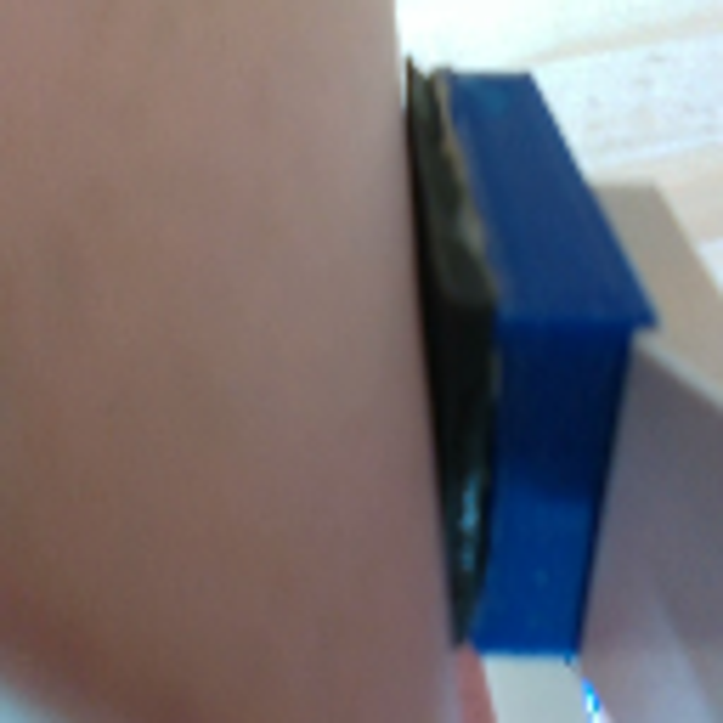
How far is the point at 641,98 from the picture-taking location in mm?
250

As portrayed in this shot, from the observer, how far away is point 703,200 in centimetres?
27.7

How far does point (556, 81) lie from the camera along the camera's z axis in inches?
9.51

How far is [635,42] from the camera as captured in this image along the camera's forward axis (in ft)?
0.783

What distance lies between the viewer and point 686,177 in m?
0.270

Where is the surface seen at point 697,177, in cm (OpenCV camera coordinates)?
(12.9, -5.2, 27.1)

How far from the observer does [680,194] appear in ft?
0.899

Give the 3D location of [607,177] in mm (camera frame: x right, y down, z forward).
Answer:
(92, -51, 265)

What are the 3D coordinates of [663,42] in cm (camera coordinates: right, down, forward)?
(10.3, -8.1, 24.0)

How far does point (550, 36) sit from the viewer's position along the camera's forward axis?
233 mm

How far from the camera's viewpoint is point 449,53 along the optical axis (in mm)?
231

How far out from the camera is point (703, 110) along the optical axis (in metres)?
0.256
